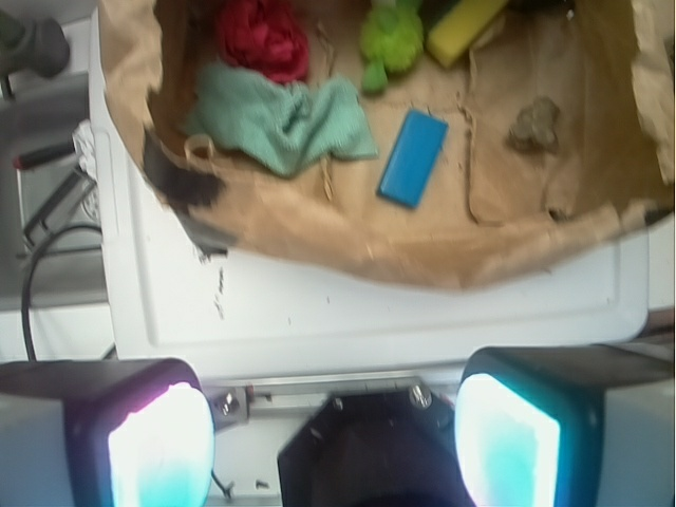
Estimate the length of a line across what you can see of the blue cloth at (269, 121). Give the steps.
Actual size ≈ 13.5 cm
Edge pixels: (190, 112), (371, 134)
Apparent size = √((371 - 190)² + (134 - 112)²) = 182 px
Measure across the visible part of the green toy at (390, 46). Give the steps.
Actual size ≈ 4.5 cm
Edge pixels: (360, 46), (423, 46)
Apparent size = 423 - 360 = 63 px
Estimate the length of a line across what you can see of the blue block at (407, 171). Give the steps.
Actual size ≈ 6.5 cm
Edge pixels: (396, 201), (429, 116)
Apparent size = √((429 - 396)² + (201 - 116)²) = 91 px
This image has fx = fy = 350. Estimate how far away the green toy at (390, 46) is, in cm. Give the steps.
Distance from the camera = focal length · actual size / apparent size = 350 · 4.5 / 63 = 25.0 cm
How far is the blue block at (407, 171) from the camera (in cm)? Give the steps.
Distance from the camera = focal length · actual size / apparent size = 350 · 6.5 / 91 = 25.0 cm
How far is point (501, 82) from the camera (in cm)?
25.1
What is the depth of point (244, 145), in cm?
23.7
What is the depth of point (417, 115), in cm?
24.7
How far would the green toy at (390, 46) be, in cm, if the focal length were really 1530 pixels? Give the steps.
Distance from the camera = focal length · actual size / apparent size = 1530 · 4.5 / 63 = 109.3 cm
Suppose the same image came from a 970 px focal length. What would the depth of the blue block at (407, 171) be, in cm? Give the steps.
Distance from the camera = focal length · actual size / apparent size = 970 · 6.5 / 91 = 69.3 cm
